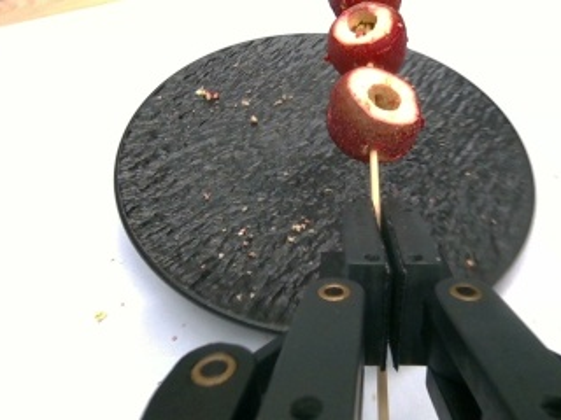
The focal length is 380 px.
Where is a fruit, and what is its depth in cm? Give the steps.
Position in the image: (376, 118)
Endpoints: (329, 94), (416, 137)
Apparent size = sqrt((416 - 329)^2 + (137 - 94)^2) = 97 px
True size: about 2.5 cm
Depth = focal length * true size / apparent size = 380 * 2.5 / 97 = 9.8 cm
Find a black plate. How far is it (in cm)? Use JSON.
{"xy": [235, 188], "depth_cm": 18.7}
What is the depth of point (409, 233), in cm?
8.7
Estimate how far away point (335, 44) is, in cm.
12.6
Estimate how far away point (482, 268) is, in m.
0.160
